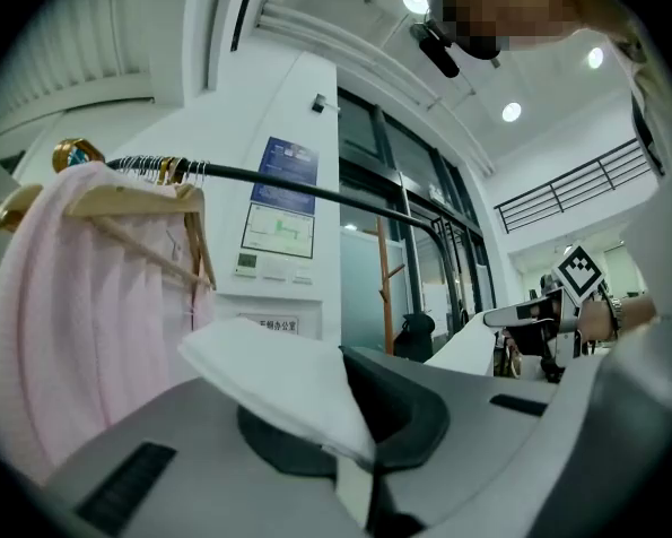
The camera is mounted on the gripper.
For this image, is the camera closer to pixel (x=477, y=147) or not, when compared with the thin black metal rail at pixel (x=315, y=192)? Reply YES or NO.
NO.

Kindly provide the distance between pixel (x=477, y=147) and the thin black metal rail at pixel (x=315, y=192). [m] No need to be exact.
About 5.20 m.

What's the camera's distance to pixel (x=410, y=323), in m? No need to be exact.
About 1.08 m.

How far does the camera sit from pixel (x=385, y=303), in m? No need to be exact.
About 0.72 m.

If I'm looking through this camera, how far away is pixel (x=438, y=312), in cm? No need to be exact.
About 164 cm.

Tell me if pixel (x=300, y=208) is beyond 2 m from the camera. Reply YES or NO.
NO.

